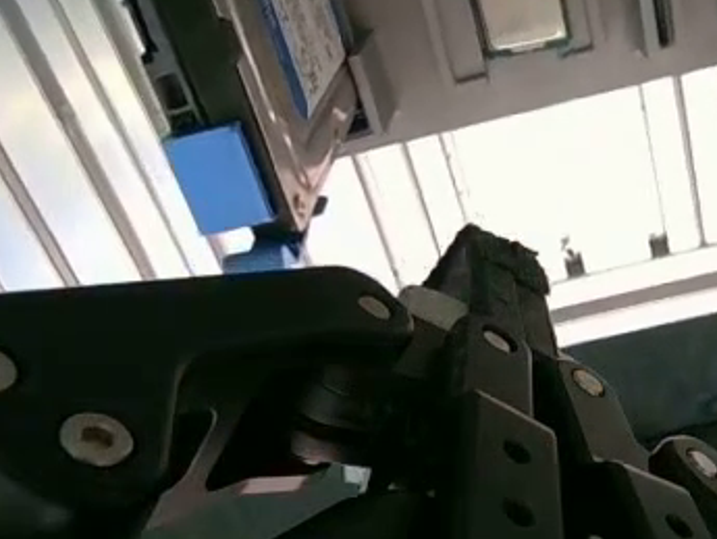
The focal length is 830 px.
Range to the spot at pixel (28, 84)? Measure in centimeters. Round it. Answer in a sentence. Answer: From where the picture was taken, the spot at pixel (28, 84) is about 38 centimeters away.
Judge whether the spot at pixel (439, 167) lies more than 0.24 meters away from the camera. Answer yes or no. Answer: Yes.
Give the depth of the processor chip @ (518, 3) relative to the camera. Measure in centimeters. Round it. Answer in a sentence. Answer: The processor chip @ (518, 3) has a depth from the camera of 32 centimeters.
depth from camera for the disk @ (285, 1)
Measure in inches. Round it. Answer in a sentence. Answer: The disk @ (285, 1) lies at roughly 10 inches from the camera.
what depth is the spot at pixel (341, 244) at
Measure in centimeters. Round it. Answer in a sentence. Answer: Seen from the camera, the spot at pixel (341, 244) lies at a depth of 39 centimeters.
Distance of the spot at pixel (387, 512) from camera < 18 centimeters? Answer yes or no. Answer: Yes.
